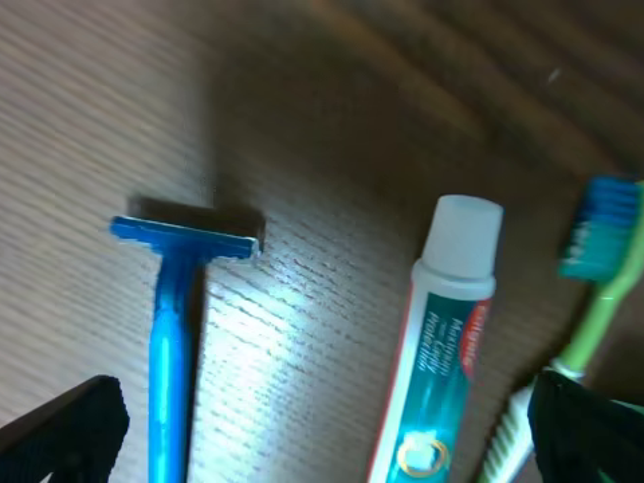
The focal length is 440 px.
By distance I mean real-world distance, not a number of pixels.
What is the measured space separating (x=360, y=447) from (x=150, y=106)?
130 mm

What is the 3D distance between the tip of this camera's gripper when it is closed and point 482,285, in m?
0.05

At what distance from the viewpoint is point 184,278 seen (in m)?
0.13

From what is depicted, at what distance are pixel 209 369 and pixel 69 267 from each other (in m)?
0.06

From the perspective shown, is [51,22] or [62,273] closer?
[51,22]

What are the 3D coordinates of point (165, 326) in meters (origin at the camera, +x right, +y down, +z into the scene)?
(-0.046, 0.025, 0.128)

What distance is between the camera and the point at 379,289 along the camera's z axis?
13.5 cm

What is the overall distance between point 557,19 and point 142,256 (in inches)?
5.25

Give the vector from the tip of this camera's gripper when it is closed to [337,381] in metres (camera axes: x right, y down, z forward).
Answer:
(0.007, 0.013, 0.050)

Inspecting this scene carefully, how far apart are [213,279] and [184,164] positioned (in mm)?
36

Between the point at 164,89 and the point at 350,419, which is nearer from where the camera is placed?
the point at 164,89

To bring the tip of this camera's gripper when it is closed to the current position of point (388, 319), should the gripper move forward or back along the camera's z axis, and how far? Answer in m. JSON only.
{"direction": "forward", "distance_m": 0.043}

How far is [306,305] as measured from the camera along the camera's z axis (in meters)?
0.14

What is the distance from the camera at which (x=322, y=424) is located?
150 mm

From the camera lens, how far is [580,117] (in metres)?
0.12

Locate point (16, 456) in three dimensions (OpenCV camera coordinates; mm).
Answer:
(-45, 32, 63)

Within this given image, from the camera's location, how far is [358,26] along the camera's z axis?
11.3 centimetres

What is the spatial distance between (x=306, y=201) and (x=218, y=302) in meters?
0.04

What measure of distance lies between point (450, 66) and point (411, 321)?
69 millimetres

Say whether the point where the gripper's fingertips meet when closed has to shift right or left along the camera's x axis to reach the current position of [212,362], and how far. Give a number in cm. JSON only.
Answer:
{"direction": "left", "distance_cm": 3.4}

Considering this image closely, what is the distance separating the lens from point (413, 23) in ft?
0.37

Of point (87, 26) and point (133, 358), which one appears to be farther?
point (133, 358)

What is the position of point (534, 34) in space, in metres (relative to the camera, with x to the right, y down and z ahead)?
(0.055, -0.053, 0.112)

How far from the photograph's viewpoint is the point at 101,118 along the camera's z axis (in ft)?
0.40

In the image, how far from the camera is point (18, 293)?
140mm
